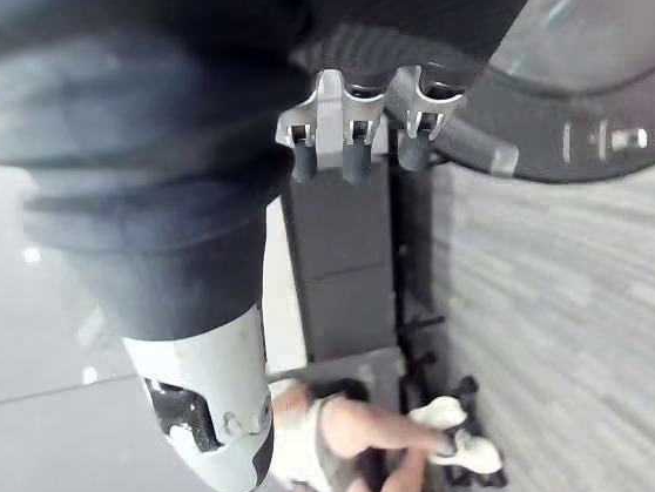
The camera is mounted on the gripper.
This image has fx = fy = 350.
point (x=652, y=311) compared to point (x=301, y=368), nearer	point (x=652, y=311)
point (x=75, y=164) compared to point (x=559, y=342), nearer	point (x=75, y=164)
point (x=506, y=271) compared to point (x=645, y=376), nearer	point (x=645, y=376)
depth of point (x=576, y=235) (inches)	31.5
